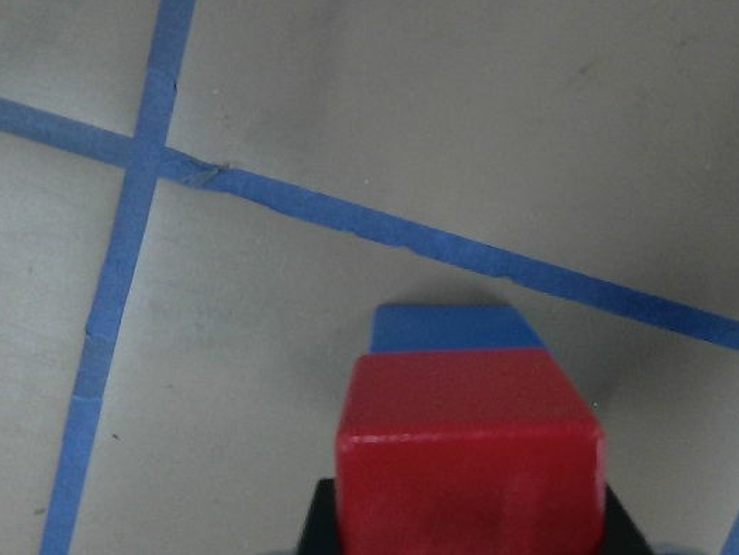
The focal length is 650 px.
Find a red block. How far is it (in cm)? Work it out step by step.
Pixel: (472, 472)
Edges: (338, 481), (603, 481)
Apparent size = 603 − 338 = 265 px
Physical size ≈ 5.0 cm
Distance = focal length × physical size ÷ apparent size = 650 × 5.0 ÷ 265 = 12.3 cm
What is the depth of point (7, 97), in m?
0.200
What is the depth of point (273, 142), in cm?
20.5
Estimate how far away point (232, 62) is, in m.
0.200
